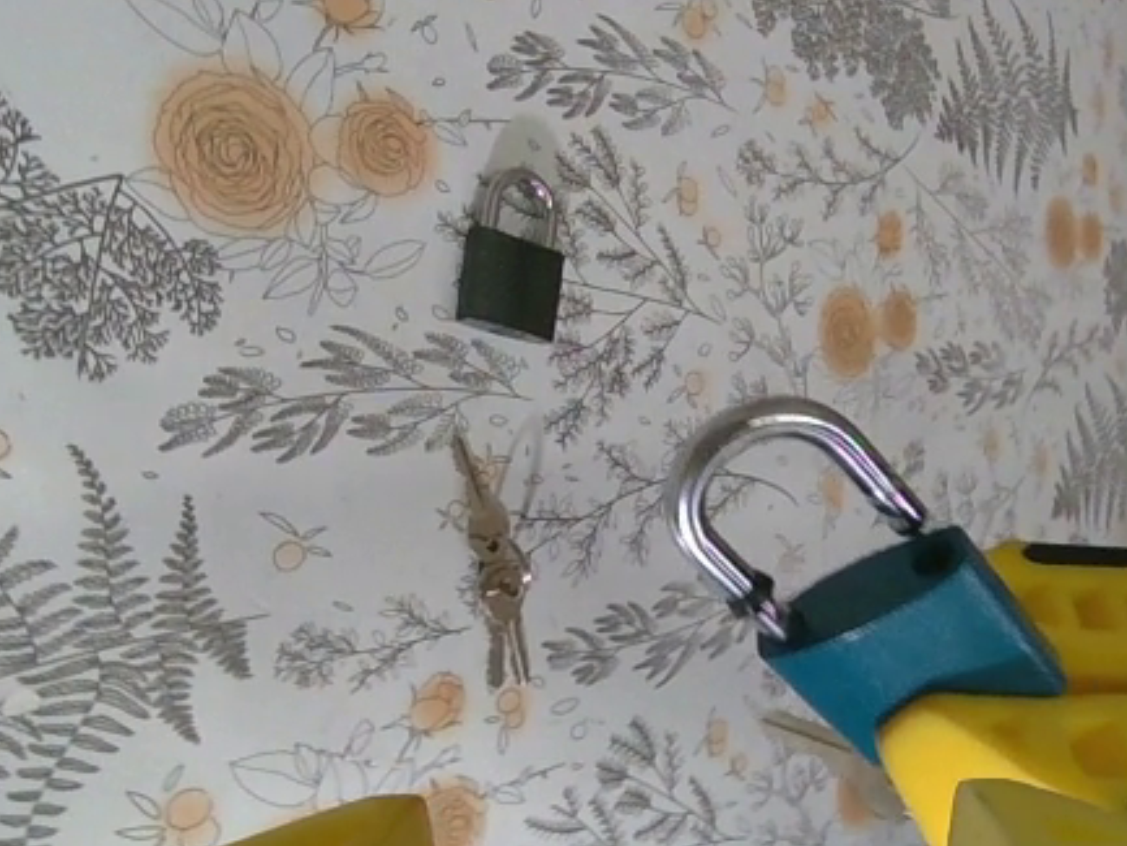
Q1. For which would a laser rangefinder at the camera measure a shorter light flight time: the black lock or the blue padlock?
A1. the blue padlock

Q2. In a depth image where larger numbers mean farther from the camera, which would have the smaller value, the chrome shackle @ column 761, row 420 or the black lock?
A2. the chrome shackle

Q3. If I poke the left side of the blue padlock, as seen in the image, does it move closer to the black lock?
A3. no

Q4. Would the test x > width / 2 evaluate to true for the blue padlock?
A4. yes

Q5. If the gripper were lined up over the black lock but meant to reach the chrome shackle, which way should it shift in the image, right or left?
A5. right

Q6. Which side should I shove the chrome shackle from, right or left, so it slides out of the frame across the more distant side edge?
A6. right

